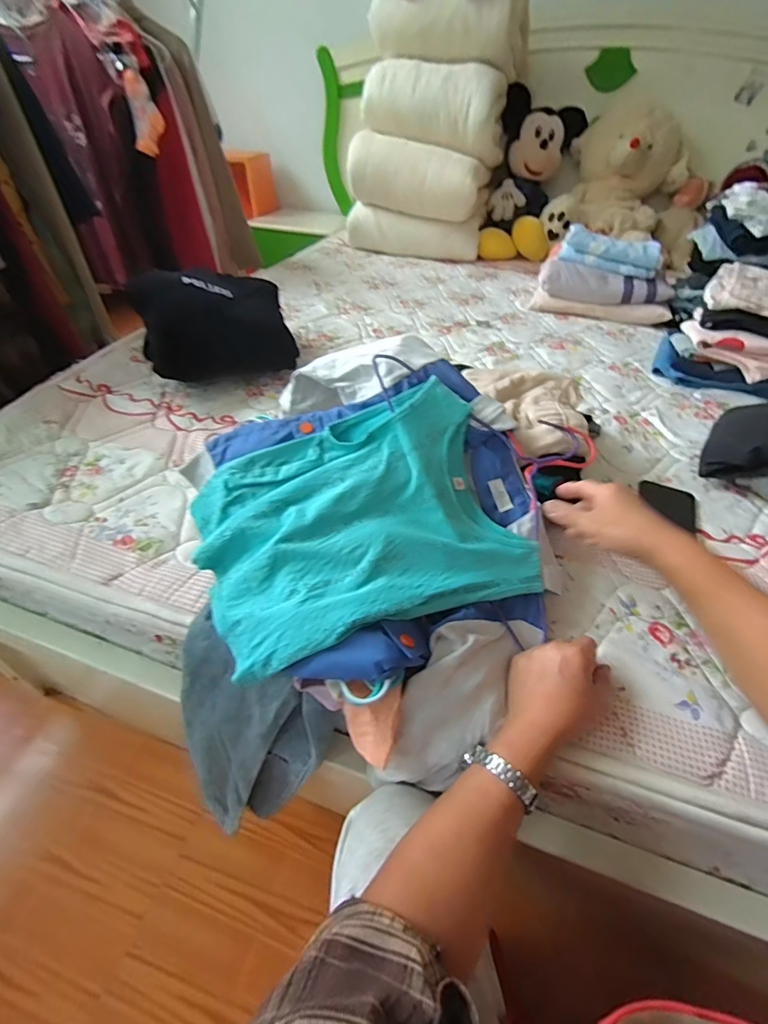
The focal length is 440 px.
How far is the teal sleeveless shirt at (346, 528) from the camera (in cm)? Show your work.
Endpoints: (220, 638), (531, 541)
Real size ≈ 36.2 cm
Apparent size = √((531 - 220)² + (638 - 541)²) = 326 px
Depth = focal length · real size / apparent size = 440 · 36.2 / 326 = 48.9 cm
